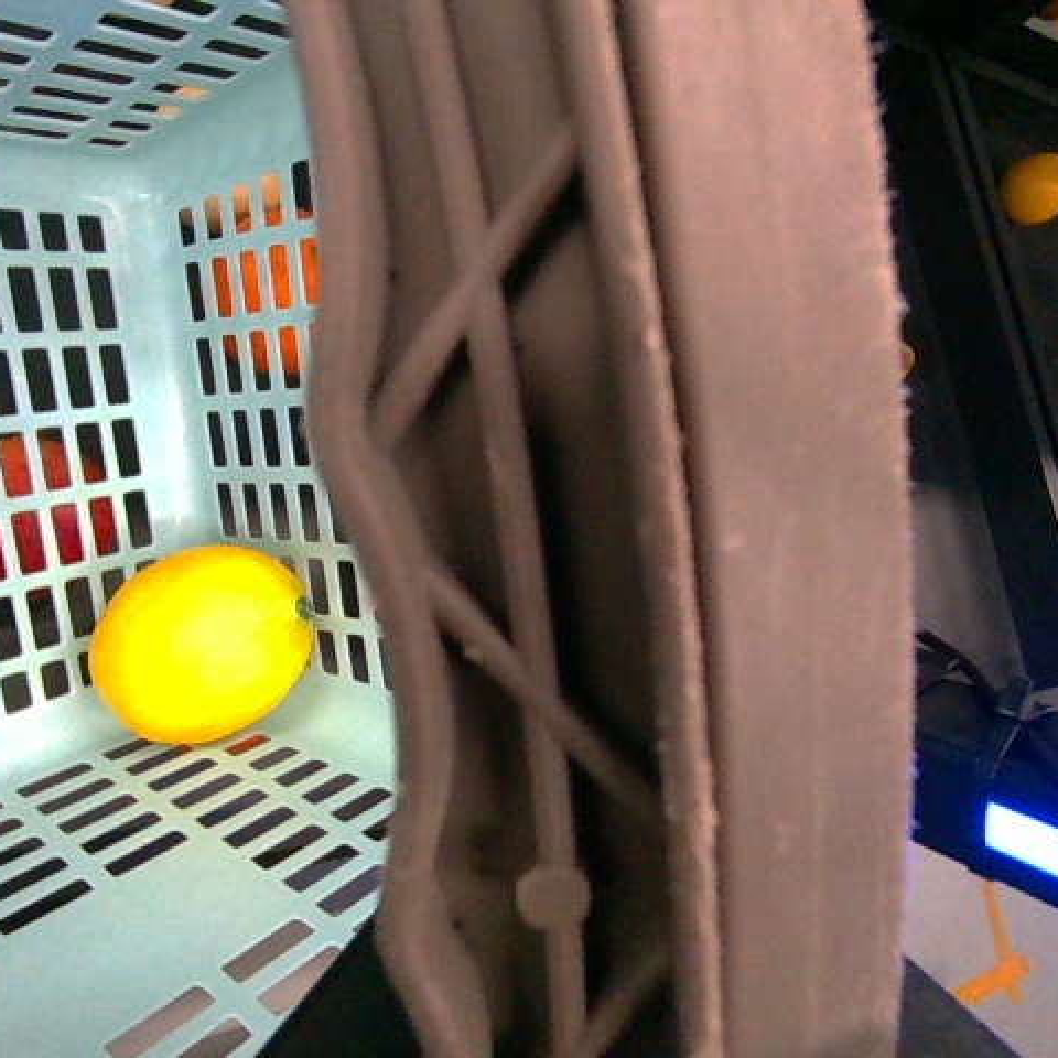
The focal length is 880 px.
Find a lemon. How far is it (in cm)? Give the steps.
Position in the image: (203, 640)
Opposite edges: (108, 706), (297, 580)
Span in the image = √((297 − 108)² + (706 − 580)²) = 227 px
Actual span ≈ 7.5 cm
Depth = focal length × actual span ÷ span in the image = 880 × 7.5 ÷ 227 = 29.1 cm
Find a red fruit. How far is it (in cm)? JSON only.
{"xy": [12, 457], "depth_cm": 29.4}
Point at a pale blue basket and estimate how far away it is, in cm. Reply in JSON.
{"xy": [27, 880], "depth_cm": 25.1}
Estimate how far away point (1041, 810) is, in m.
0.268
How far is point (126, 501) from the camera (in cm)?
32.0
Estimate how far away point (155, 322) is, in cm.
32.2
